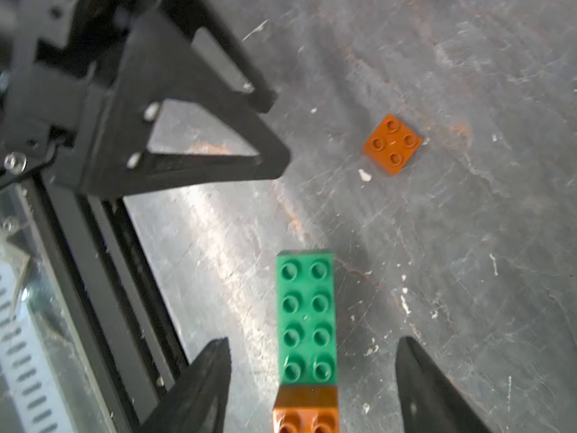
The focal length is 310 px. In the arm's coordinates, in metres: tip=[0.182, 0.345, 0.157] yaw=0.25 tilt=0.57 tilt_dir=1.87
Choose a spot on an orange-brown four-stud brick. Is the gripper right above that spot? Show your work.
Orange-brown four-stud brick: pixel (306, 404)
Where the gripper would land: (318, 293)
Error right in the picture ~ -0.005 m
Error up in the picture ~ -0.045 m
Picture right, in the arm's axes = (cos(yaw), sin(yaw)) = (cos(0.25), sin(0.25)) = (0.969, 0.247)
Picture up, in the arm's axes = (-sin(yaw), cos(yaw)) = (-0.247, 0.969)
Move = error right * picture right + error up * picture up = -0.005 * (0.969, 0.247) + (-0.045) * (-0.247, 0.969) = (0.006, -0.045) m
Target = tip + move = (0.182, 0.345) + (0.006, -0.045) = (0.188, 0.300) m
Distance to move = sqrt(0.006**2 + (-0.045)**2) = 0.045 m
Lined up (within 0.02 m)? 0.045 >= 0.02, so no
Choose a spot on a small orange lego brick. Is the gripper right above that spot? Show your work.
Small orange lego brick: pixel (391, 143)
Where the gripper would land: (318, 293)
Error right in the picture ~ 0.053 m
Error up in the picture ~ 0.088 m
Picture right, in the arm's axes = (cos(yaw), sin(yaw)) = (cos(0.25), sin(0.25)) = (0.969, 0.247)
Picture up, in the arm's axes = (-sin(yaw), cos(yaw)) = (-0.247, 0.969)
Move = error right * picture right + error up * picture up = 0.053 * (0.969, 0.247) + 0.088 * (-0.247, 0.969) = (0.030, 0.098) m
Target = tip + move = (0.182, 0.345) + (0.030, 0.098) = (0.212, 0.443) m
Distance to move = sqrt(0.030**2 + 0.098**2) = 0.102 m
Lined up (within 0.02 m)? 0.102 >= 0.02, so no
